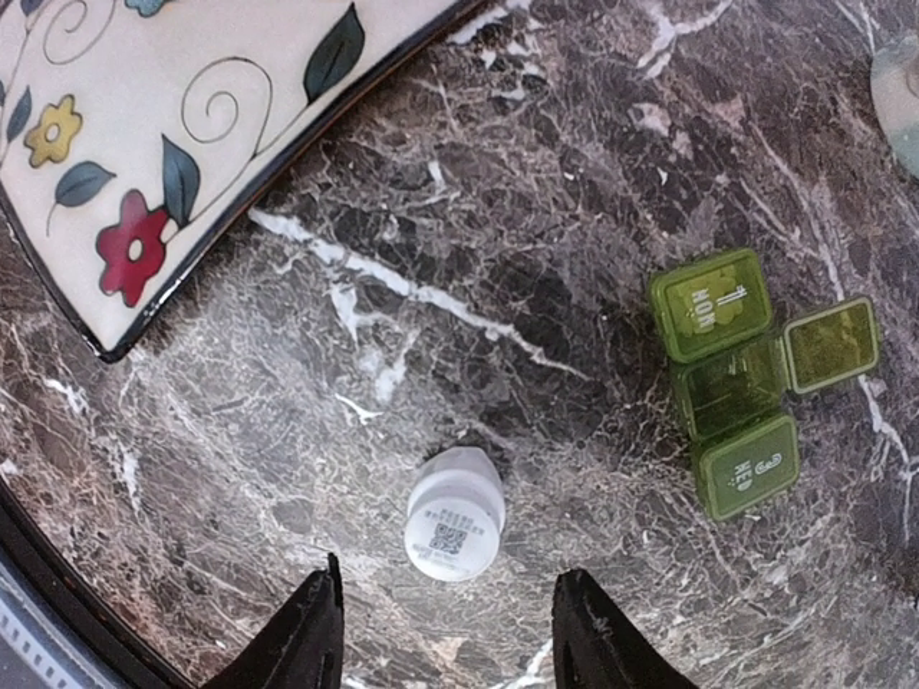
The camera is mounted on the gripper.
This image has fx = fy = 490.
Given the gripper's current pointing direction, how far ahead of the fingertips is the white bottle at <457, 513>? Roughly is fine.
3 cm
